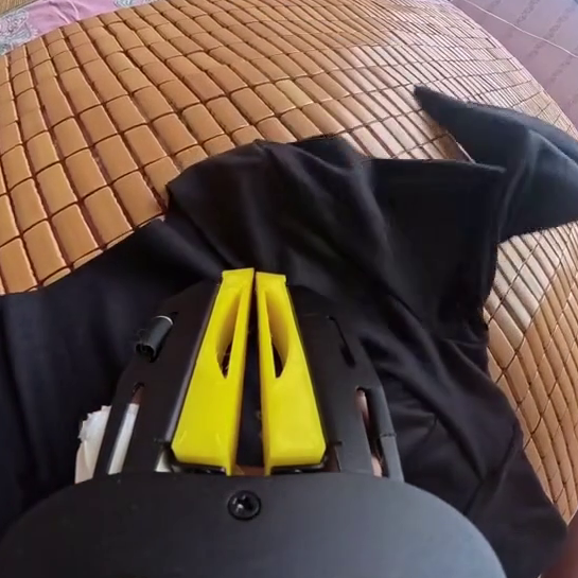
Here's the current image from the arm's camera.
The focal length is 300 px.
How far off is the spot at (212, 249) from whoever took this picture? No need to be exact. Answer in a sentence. From the viewpoint of this photo, the spot at (212, 249) is 20 cm away.
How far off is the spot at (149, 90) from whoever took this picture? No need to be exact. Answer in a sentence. From the viewpoint of this photo, the spot at (149, 90) is 22 cm away.
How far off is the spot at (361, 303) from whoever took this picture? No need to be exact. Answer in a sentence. From the viewpoint of this photo, the spot at (361, 303) is 22 cm away.
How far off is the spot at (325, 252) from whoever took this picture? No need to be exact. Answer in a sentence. From the viewpoint of this photo, the spot at (325, 252) is 21 cm away.
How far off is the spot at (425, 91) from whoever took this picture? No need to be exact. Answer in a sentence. From the viewpoint of this photo, the spot at (425, 91) is 33 cm away.
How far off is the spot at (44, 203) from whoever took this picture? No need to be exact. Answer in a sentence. From the viewpoint of this photo, the spot at (44, 203) is 18 cm away.
